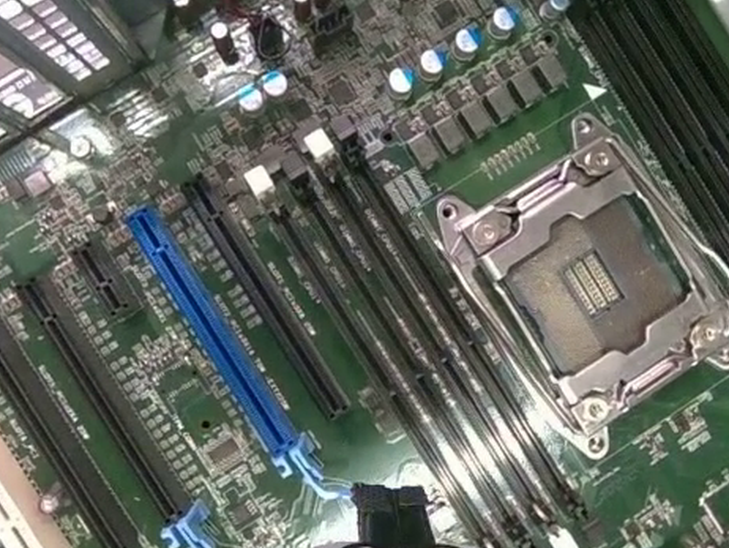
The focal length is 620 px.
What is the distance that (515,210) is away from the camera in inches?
8.24

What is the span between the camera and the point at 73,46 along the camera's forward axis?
0.176m

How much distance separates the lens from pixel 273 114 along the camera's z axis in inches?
8.20

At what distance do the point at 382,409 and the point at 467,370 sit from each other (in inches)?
1.24

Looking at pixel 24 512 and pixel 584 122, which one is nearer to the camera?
pixel 24 512

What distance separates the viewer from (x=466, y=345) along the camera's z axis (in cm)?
20.7

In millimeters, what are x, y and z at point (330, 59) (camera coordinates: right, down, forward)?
(-11, -73, 210)

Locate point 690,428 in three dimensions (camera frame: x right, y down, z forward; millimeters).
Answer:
(114, 54, 216)

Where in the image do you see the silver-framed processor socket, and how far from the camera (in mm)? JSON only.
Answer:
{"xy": [598, 286], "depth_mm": 213}

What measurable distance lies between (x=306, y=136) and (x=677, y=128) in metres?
0.129

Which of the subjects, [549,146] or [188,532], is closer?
[188,532]

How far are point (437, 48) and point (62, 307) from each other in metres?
0.153

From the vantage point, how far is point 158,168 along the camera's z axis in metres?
0.206

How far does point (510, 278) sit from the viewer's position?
0.211 m

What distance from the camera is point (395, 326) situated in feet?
0.682

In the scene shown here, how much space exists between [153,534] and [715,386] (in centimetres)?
19.8

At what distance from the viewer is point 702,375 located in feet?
0.712

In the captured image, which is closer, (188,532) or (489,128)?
(188,532)
